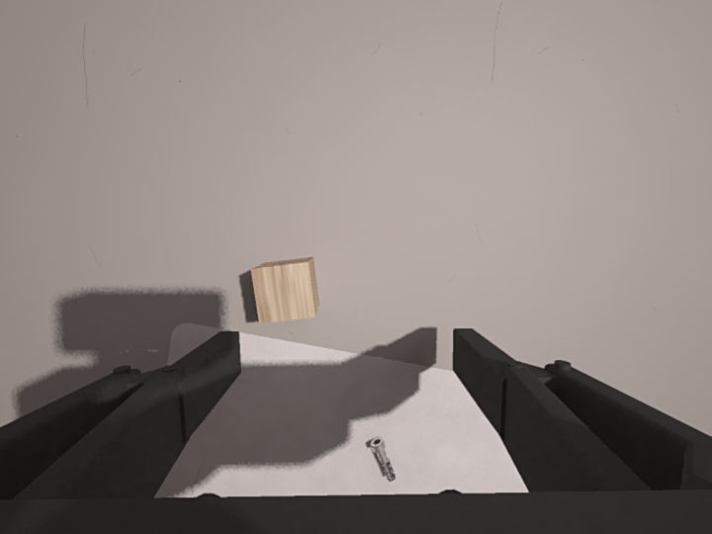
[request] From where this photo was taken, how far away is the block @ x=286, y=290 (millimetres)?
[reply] About 147 mm
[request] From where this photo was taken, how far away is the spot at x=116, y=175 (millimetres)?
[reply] About 162 mm
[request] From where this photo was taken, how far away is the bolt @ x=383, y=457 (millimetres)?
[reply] About 177 mm
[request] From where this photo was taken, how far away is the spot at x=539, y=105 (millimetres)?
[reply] About 164 mm
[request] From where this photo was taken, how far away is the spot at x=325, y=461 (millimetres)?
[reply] About 183 mm
